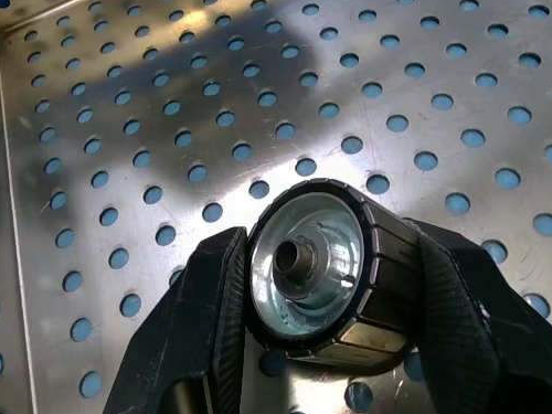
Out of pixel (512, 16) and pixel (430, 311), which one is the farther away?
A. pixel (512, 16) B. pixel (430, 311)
A

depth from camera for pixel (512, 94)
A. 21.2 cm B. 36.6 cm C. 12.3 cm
C

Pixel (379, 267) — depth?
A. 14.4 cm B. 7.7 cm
B

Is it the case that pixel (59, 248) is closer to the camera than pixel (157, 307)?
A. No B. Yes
A

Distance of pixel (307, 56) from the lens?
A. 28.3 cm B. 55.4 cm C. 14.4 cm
C

